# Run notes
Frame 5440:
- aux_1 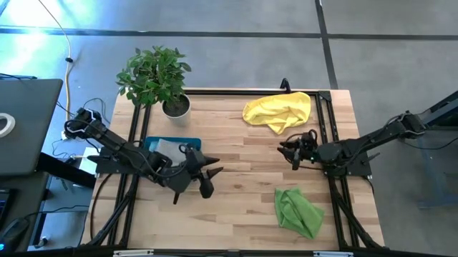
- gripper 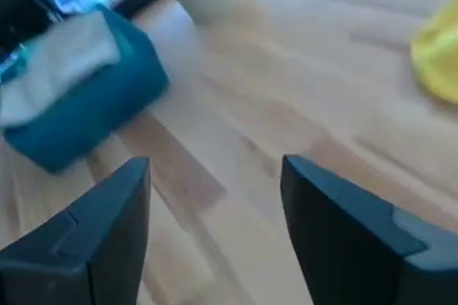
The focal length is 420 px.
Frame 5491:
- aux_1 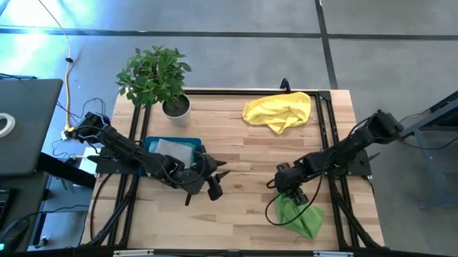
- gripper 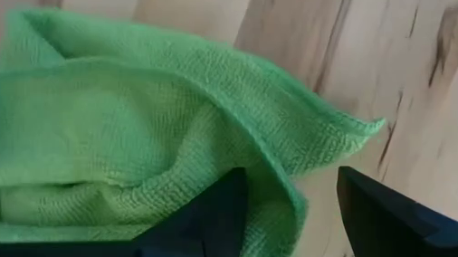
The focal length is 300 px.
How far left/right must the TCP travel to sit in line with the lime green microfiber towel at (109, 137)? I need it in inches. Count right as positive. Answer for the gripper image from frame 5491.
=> -2.8
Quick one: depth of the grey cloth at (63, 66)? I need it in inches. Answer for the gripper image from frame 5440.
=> 18.9
